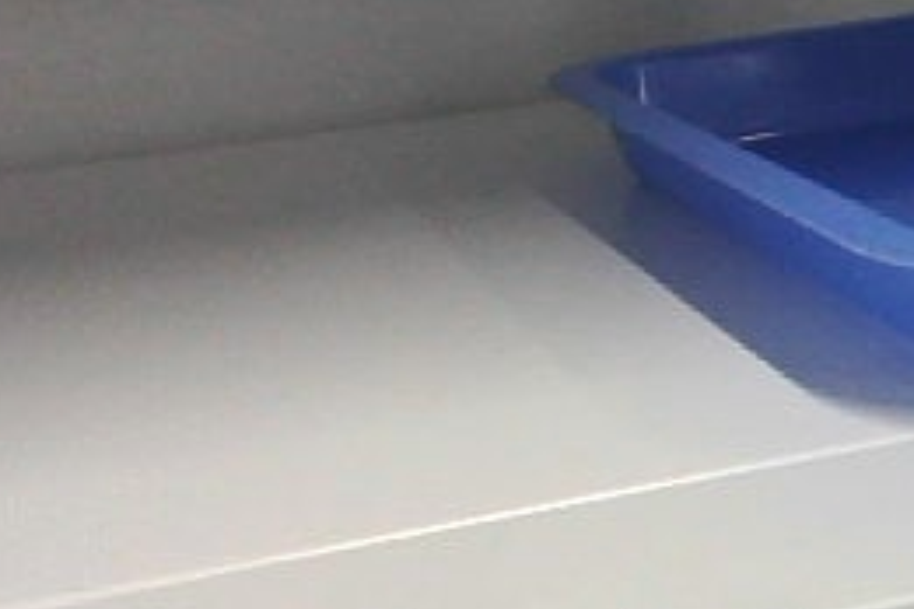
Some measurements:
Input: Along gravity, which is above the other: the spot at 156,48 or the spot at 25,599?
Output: the spot at 156,48
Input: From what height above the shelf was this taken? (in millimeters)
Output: about 132 mm
